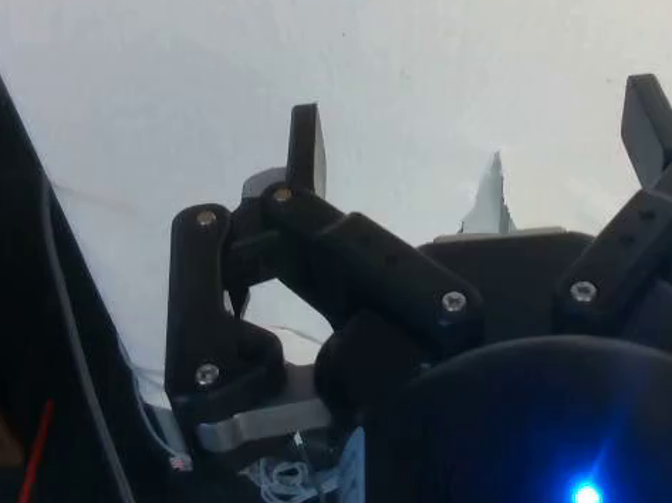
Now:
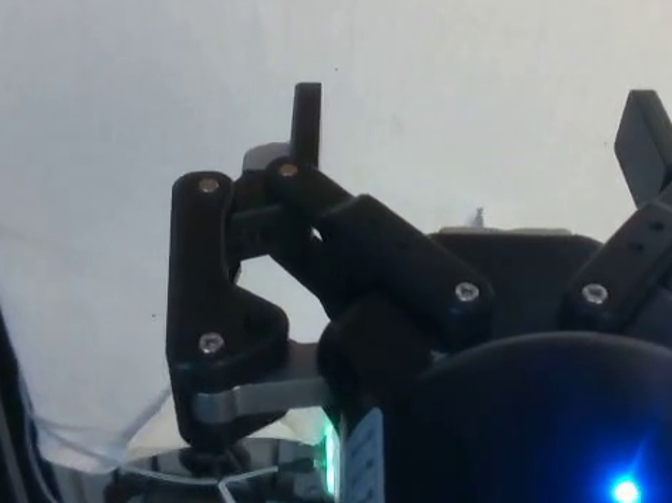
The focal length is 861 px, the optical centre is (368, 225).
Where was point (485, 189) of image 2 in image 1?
[499, 135]
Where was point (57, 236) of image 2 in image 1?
[125, 203]
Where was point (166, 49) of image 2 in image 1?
[191, 30]
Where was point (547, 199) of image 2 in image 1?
[561, 140]
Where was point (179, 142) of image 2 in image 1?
[215, 113]
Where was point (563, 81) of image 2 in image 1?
[557, 27]
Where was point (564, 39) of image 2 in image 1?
out of view
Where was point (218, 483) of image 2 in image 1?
hidden
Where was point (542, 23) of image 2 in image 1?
out of view
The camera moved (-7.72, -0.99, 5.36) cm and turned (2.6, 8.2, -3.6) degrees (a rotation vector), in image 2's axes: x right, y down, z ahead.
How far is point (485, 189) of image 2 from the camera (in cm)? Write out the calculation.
Match in image 1: (499, 135)
Lens distortion: small
With the camera's turn undone = (499, 135) rotated by (-2.6, -8.2, 3.6) degrees = (379, 180)
Parallax in x = 379 - 485 = -106 px
Pixels from centre = 379 - 368 = 11 px
Depth = (focal length × move right - pixels from centre × move ahead) / parallax = (861 × (-7.72) - 11 × 5.36) / (-106) = (-6646.92 - 58.96) / (-106) = -6705.88 / (-106) = 63.3 cm
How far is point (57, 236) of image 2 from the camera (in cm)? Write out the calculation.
Match in image 1: (125, 203)
Lens distortion: small
With the camera's turn undone = (125, 203) rotated by (-2.6, -8.2, 3.6) degrees = (-14, 222)
Parallax in x = -14 - 57 = -71 px
Pixels from centre = -14 - 368 = -382 px
Depth = (focal length × move right - pixels from centre × move ahead) / parallax = (861 × (-7.72) - (-382) × 5.36) / (-71) = (-6646.92 - (-2047.52)) / (-71) = -4599.4 / (-71) = 64.8 cm
